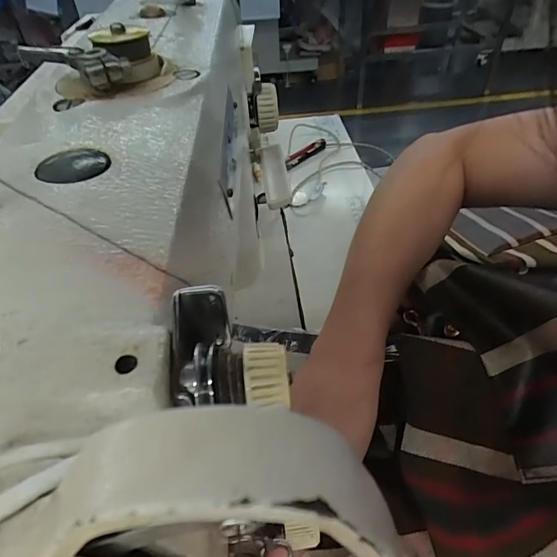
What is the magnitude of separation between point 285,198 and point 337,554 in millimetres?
269

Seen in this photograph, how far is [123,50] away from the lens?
0.525 ft

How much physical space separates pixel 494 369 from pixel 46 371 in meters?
0.255

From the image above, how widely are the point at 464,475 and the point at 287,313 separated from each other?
0.184 meters

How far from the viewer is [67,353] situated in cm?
7.6

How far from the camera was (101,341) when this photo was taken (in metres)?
0.077

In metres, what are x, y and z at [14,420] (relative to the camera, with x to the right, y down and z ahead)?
(-0.042, 0.023, 0.066)

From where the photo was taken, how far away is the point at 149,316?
0.087 metres

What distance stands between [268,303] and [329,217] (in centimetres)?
14.3

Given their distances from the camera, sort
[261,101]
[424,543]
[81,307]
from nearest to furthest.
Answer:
[81,307] → [424,543] → [261,101]

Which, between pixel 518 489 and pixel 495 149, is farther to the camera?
pixel 495 149

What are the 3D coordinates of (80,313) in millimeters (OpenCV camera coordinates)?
(-40, 7, 83)

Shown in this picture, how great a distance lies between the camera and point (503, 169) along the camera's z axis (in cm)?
30.4

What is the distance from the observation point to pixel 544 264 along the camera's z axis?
728 millimetres

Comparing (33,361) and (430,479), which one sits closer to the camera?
(33,361)

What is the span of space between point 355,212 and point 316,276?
111mm

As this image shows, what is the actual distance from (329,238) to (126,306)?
361 millimetres

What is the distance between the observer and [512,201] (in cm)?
31.6

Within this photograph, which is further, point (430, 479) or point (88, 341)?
point (430, 479)

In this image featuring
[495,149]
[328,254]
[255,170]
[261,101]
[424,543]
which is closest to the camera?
[424,543]

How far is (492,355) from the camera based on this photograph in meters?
0.257

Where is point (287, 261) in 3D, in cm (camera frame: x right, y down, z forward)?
(0.9, -1.7, 41.5)

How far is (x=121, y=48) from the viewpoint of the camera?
160mm
